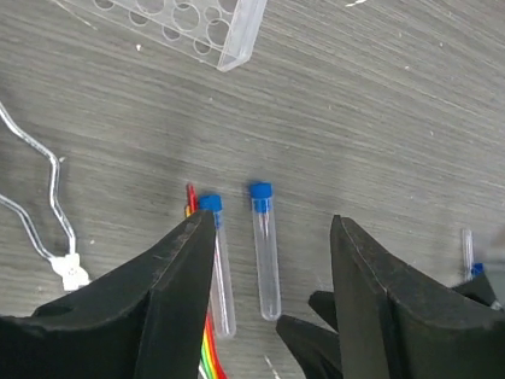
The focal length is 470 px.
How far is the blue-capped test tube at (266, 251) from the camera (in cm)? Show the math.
Real size ≈ 8.8 cm
Opposite edges: (260, 182), (272, 320)
Size in the image = sqrt((272 - 260)^2 + (320 - 182)^2) = 139 px
Distance = focal length * real size / size in the image = 470 * 8.8 / 139 = 29.8 cm
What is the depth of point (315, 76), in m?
0.31
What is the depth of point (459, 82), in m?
0.38
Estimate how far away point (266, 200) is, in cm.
28.6
